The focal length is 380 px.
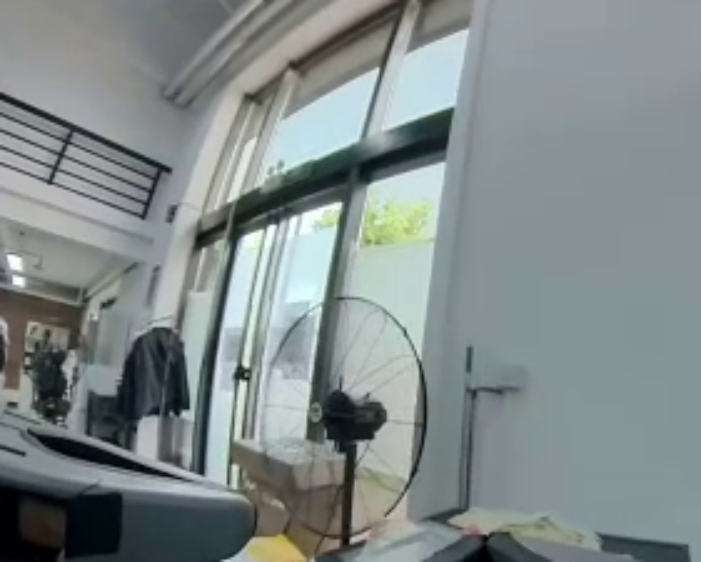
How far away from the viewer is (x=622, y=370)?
84.3cm

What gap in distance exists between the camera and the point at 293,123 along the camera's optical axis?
11.511 ft

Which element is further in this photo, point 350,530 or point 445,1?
point 445,1

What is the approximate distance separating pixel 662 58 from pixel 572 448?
4.780 ft

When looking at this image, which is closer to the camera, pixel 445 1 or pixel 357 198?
pixel 357 198

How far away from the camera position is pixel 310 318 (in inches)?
91.09

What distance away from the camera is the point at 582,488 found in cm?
82.3

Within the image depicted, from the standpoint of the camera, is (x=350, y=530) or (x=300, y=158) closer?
(x=350, y=530)

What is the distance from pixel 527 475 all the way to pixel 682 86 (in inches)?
57.42

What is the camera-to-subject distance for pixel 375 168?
2.372 metres

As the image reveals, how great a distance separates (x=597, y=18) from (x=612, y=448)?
5.687 feet

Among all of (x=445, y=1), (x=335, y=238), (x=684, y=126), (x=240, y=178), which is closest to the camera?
(x=684, y=126)

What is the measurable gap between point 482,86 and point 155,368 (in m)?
2.991

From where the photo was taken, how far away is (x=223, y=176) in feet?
13.985

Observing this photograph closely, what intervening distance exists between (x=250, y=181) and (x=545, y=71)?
110.64 inches

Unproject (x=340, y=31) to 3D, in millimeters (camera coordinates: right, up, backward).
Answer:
(-233, 2359, -3519)

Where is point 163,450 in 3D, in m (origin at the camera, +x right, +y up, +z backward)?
(-1.783, -1.434, -3.351)

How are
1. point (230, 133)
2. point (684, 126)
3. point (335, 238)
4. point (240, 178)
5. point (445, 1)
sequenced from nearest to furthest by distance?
point (684, 126), point (335, 238), point (445, 1), point (240, 178), point (230, 133)

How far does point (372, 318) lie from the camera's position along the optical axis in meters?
1.793

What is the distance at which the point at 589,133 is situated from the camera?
3.730 feet

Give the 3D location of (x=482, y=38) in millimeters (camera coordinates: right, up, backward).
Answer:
(556, 1227, -1696)

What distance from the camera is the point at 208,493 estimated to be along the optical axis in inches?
5.25

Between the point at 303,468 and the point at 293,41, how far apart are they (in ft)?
12.577
